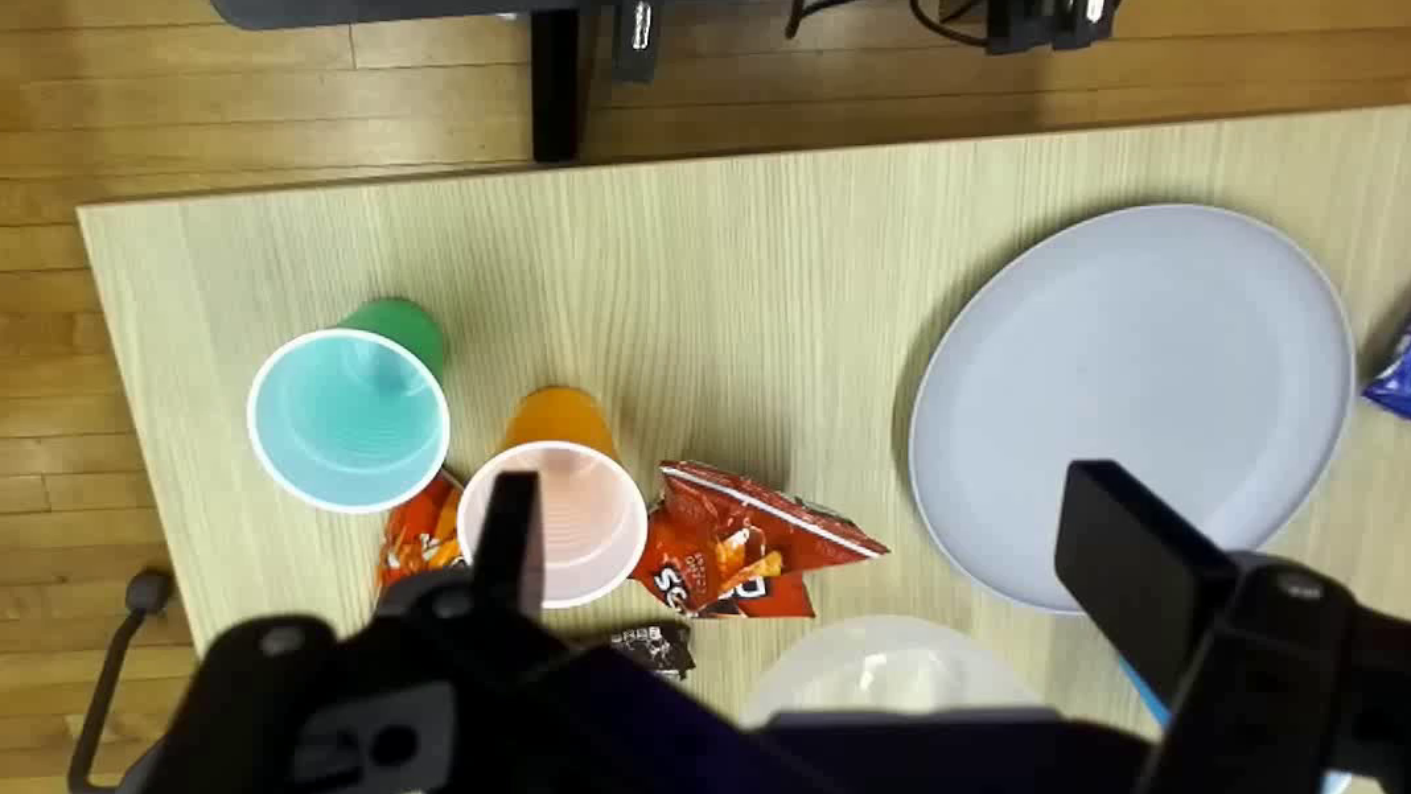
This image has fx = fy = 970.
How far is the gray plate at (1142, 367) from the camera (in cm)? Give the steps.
Actual size ≈ 26.6 cm
Edge pixels: (907, 477), (1343, 323)
Apparent size = √((1343 - 907)² + (477 - 323)²) = 462 px
Depth = focal length × actual size / apparent size = 970 × 26.6 / 462 = 55.8 cm
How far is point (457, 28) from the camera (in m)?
1.29
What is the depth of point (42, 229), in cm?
138.5
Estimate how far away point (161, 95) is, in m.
1.32
